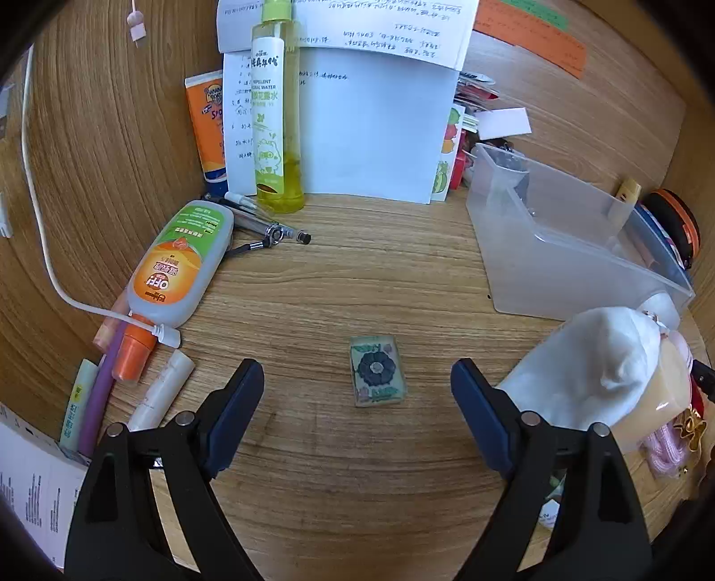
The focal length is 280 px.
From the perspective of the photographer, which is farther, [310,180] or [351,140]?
[310,180]

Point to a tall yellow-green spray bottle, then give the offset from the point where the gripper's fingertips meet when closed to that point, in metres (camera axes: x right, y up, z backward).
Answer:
(275, 112), offset (-0.062, 0.169, -0.040)

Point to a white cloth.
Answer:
(590, 362)

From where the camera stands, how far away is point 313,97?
0.654 feet

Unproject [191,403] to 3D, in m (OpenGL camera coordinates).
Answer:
(-0.091, -0.062, -0.120)

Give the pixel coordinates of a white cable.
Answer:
(38, 214)

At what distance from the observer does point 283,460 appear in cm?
10.9

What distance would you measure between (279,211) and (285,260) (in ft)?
0.214

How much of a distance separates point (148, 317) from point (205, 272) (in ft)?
0.166

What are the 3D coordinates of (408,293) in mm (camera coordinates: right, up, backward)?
(35, -3, -187)

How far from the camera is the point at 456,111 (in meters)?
0.210

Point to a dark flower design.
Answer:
(378,376)

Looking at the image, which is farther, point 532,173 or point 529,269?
point 532,173

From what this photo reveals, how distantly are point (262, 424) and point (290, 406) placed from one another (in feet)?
0.057

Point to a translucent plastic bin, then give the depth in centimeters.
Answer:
(568,250), 12.6 centimeters

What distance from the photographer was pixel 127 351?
0.376 ft

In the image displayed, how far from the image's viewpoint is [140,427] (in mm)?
94

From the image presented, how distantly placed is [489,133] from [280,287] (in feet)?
0.898

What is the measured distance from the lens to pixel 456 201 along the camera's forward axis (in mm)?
283

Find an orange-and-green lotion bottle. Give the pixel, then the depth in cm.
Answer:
(181,264), 15.4 cm

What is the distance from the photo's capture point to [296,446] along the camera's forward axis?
4.52 inches

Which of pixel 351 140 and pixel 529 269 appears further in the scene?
pixel 351 140

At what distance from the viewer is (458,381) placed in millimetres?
102
